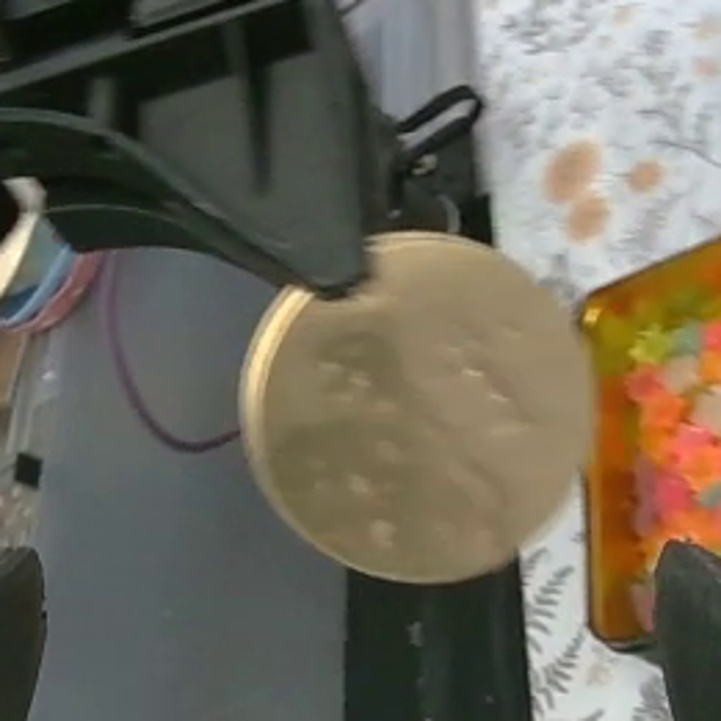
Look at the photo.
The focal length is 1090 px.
Compared to 2 inches, is the round gold lid at (x=418, y=407) wider?
yes
